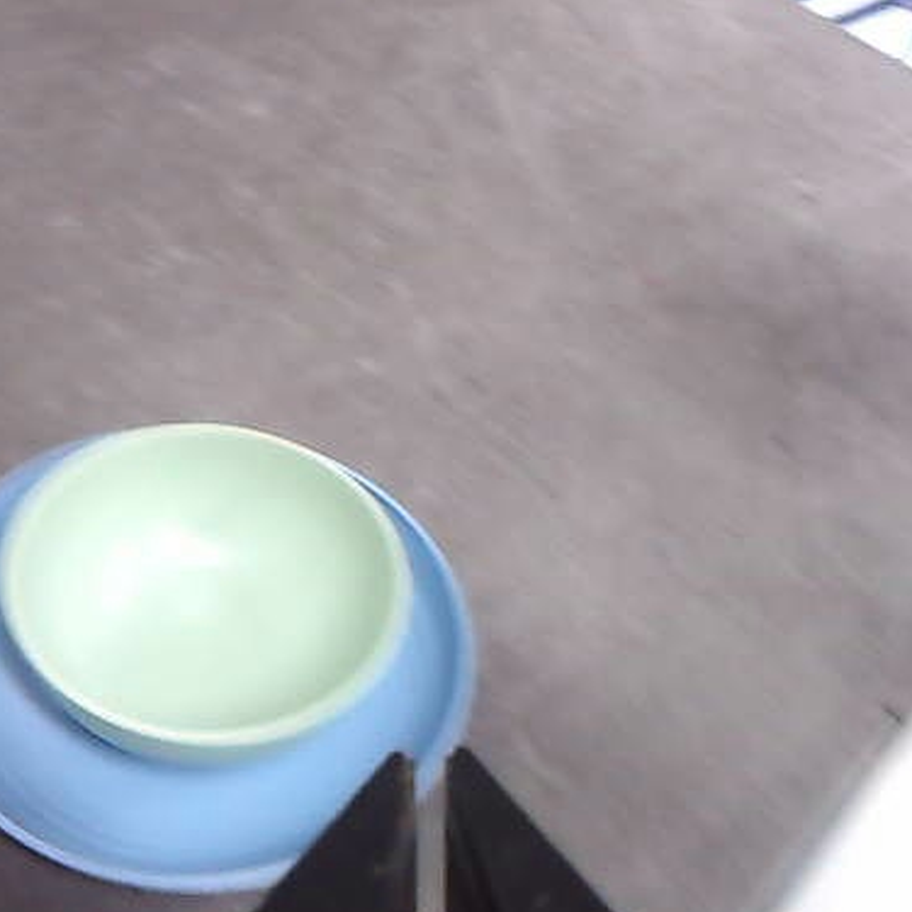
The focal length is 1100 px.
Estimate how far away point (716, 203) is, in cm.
73.9
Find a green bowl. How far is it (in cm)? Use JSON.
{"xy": [205, 584], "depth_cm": 42.9}
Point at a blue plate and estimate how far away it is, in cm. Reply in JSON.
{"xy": [117, 815], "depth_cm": 36.9}
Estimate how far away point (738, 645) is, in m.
0.488
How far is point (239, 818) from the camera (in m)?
0.379
